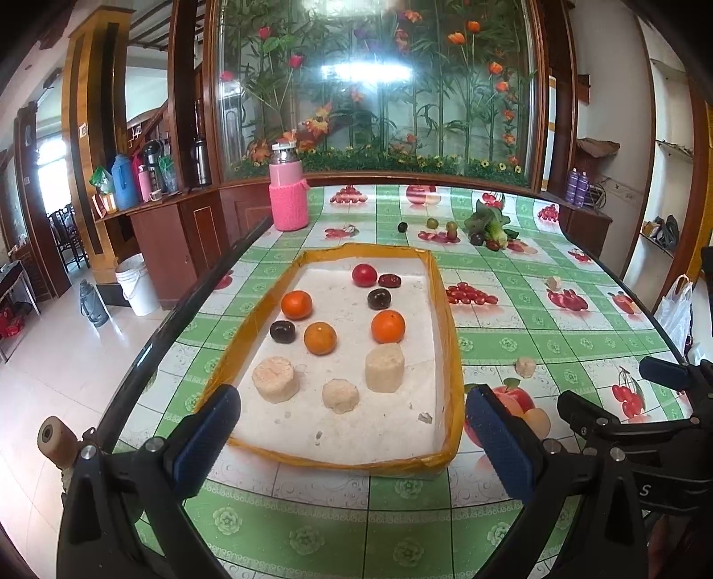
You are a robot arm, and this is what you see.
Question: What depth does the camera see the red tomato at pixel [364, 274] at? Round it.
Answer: Roughly 35 centimetres.

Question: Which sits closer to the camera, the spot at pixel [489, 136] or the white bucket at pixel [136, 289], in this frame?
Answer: The spot at pixel [489, 136].

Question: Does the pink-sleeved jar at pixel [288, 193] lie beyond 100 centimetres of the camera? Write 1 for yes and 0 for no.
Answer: 0

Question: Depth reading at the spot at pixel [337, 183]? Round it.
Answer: Roughly 122 centimetres.

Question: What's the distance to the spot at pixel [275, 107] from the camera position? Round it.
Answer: Roughly 108 centimetres.

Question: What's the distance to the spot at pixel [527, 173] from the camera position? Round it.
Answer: Roughly 118 centimetres.

